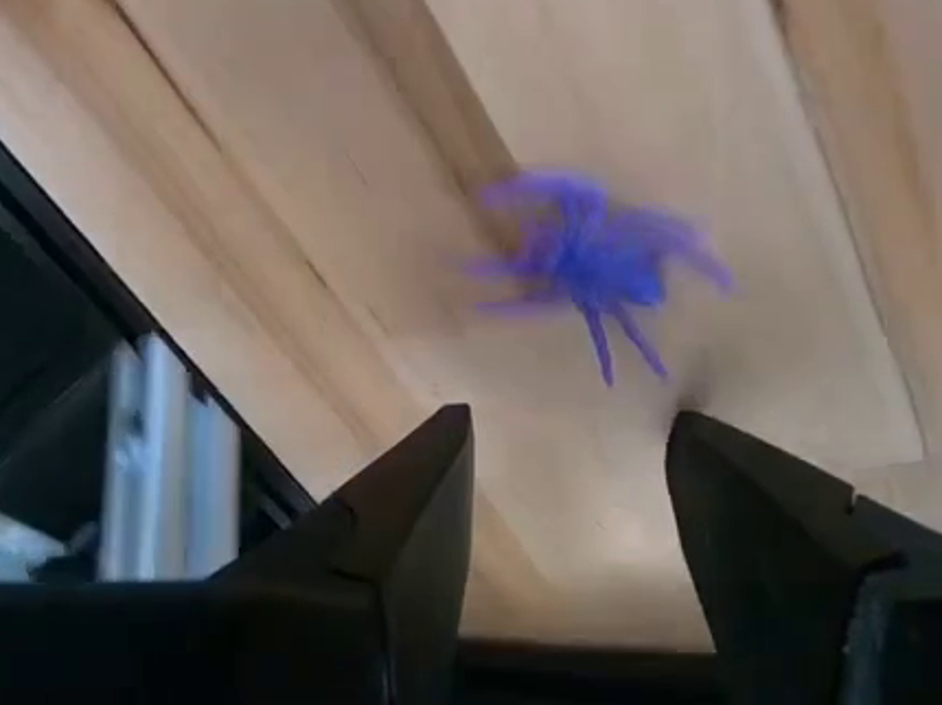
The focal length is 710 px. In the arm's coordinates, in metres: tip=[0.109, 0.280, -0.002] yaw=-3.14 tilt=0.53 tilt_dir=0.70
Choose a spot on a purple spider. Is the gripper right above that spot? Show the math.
Purple spider: at (594, 263)
Going straight down, the gripper lands at: (589, 421)
Error right in the picture: about -0.001 m
Error up in the picture: about 0.029 m
Picture right, in the arm's axes = (cos(yaw), sin(yaw)) = (cos(-3.14), sin(-3.14)) = (-1.000, -0.002)
Picture up, in the arm's axes = (-sin(yaw), cos(yaw)) = (0.002, -1.000)
Move = error right * picture right + error up * picture up = -0.001 * (-1.000, -0.002) + 0.029 * (0.002, -1.000) = (0.001, -0.029) m
Target = tip + move = (0.109, 0.280) + (0.001, -0.029) = (0.110, 0.251) m
Distance to move = sqrt(0.001^2 + (-0.029)^2) = 0.029 m
Lined up (within 0.02 m)? 0.029 >= 0.02, so no
